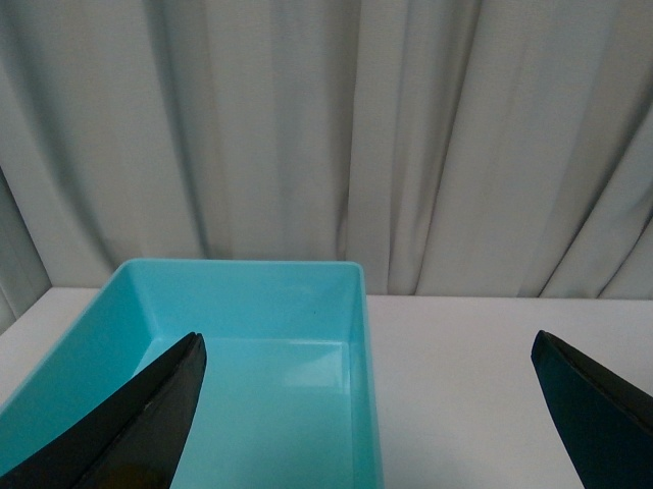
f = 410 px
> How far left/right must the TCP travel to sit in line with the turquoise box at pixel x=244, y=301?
left: 9.6 centimetres
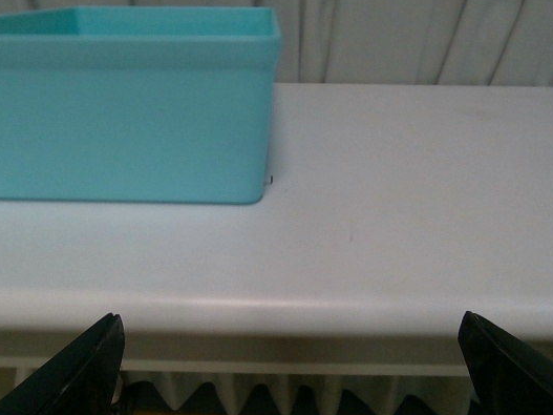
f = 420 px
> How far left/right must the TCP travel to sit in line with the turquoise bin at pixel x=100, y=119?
left: 10.6 centimetres
